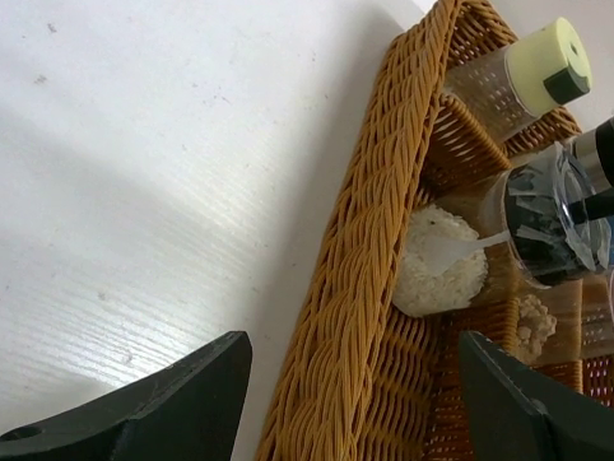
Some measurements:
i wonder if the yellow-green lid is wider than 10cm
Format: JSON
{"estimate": false}
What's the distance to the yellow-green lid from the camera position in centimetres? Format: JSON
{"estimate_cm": 28.0}
